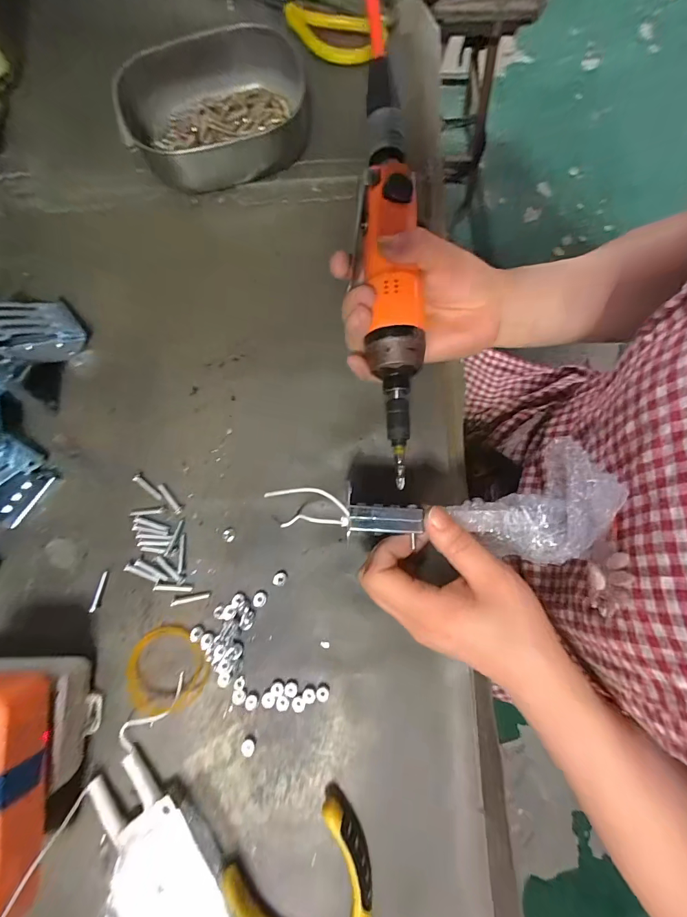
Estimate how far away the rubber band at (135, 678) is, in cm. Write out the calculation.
Edge pixels: (168, 624), (168, 714)
Physical span across the line of sight: about 6.3 cm
Span in the image = 714 - 624 = 90 px
Focal length: about 360 px
Distance from the camera = focal length * physical span / span in the image = 360 * 6.3 / 90 = 25.2 cm
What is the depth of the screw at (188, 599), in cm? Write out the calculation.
Edge pixels: (170, 603), (211, 593)
Physical span across the line of sight: about 3.1 cm
Span in the image = sqrt((211 - 170)^2 + (603 - 593)^2) = 42 px
Distance from the camera = focal length * physical span / span in the image = 360 * 3.1 / 42 = 26.6 cm
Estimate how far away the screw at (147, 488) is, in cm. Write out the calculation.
Edge pixels: (133, 477), (162, 499)
Physical span across the line of sight: about 2.9 cm
Span in the image = sqrt((162 - 133)^2 + (499 - 477)^2) = 36 px
Distance from the camera = focal length * physical span / span in the image = 360 * 2.9 / 36 = 29.0 cm
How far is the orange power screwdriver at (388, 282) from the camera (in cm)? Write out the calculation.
Edge pixels: (375, 58), (402, 490)
Physical span across the line of sight: about 29.0 cm
Span in the image = sqrt((402 - 375)^2 + (490 - 58)^2) = 433 px
Distance from the camera = focal length * physical span / span in the image = 360 * 29.0 / 433 = 24.1 cm
